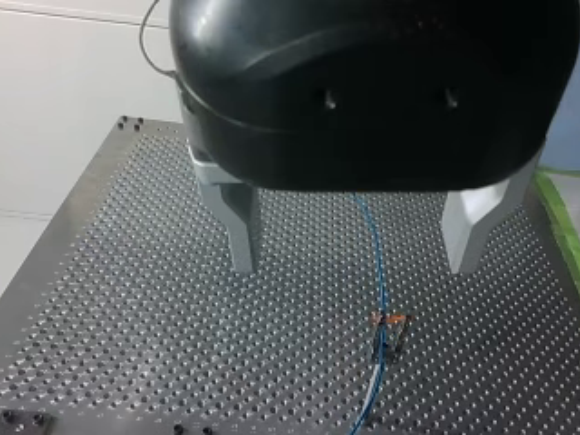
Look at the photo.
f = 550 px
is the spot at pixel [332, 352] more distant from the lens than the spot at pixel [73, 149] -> Nope
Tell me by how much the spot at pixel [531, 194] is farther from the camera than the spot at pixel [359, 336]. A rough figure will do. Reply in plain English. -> The depth gap between the spot at pixel [359, 336] and the farther spot at pixel [531, 194] is 32 centimetres.
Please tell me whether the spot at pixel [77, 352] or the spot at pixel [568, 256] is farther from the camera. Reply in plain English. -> Seen from the camera, of the spot at pixel [77, 352] and the spot at pixel [568, 256] the further one is the spot at pixel [568, 256].
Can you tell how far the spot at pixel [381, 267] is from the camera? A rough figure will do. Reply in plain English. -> The spot at pixel [381, 267] has a depth from the camera of 79 centimetres.
